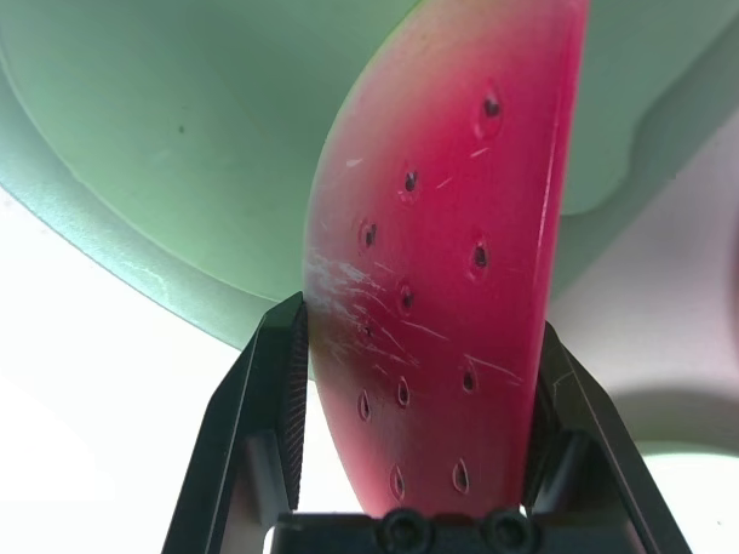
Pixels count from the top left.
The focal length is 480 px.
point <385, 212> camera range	9.5 centimetres
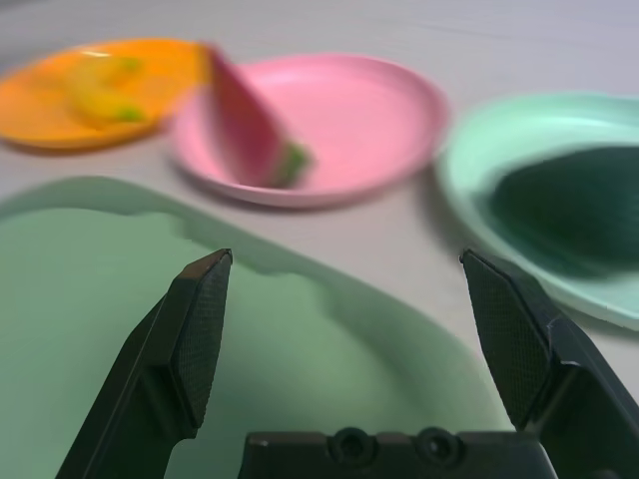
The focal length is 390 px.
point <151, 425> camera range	7.8 centimetres
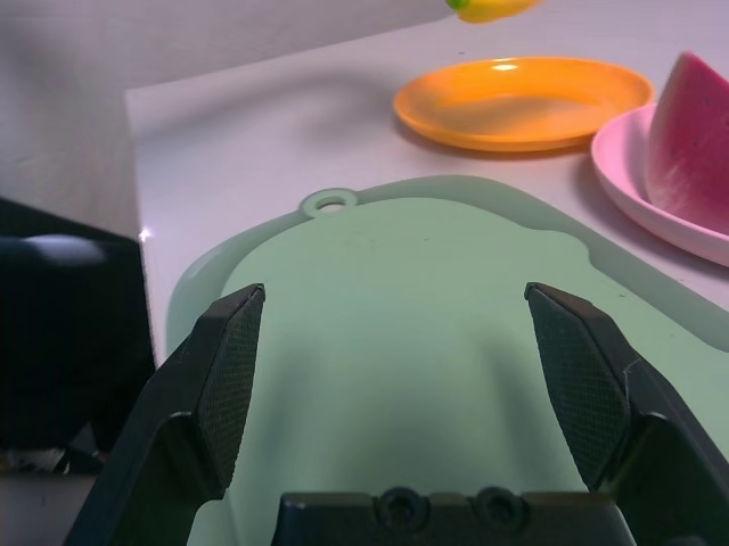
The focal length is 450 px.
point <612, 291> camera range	20.3 centimetres
